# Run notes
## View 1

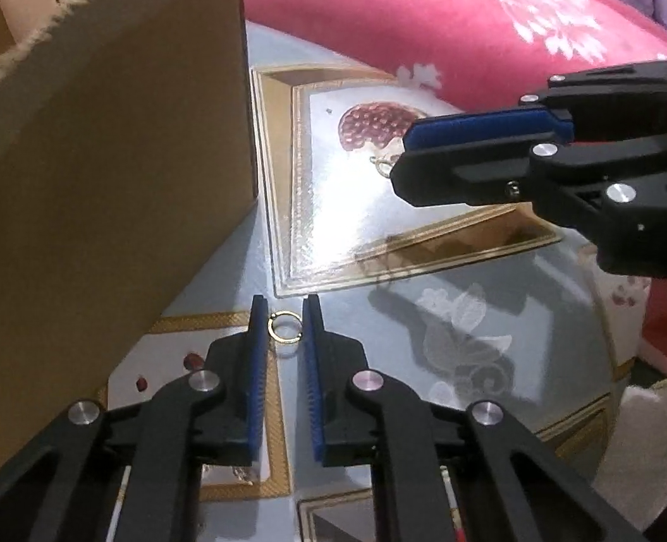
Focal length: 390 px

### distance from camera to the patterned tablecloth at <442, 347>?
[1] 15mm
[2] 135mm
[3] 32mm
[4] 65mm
[2] 135mm

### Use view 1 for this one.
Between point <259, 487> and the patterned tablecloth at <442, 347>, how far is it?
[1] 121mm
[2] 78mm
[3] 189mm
[2] 78mm

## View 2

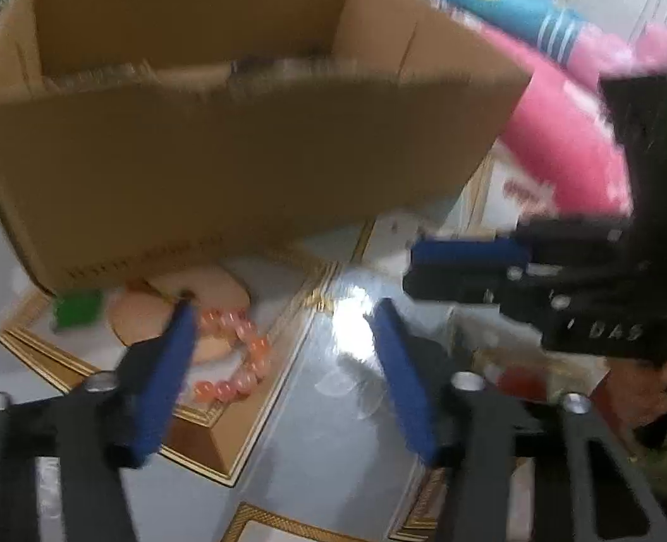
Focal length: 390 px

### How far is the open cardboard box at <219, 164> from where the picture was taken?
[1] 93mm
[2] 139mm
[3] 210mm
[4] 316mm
[2] 139mm

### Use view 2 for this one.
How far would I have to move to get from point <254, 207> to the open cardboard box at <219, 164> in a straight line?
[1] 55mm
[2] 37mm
[2] 37mm

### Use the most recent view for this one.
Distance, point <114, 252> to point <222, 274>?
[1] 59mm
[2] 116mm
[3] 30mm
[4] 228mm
[1] 59mm

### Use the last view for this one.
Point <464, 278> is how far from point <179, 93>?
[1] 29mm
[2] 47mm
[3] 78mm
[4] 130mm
[4] 130mm

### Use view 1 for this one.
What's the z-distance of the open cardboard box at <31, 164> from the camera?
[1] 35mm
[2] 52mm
[2] 52mm

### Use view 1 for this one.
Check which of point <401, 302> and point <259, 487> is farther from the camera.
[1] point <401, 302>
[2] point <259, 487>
[1] point <401, 302>

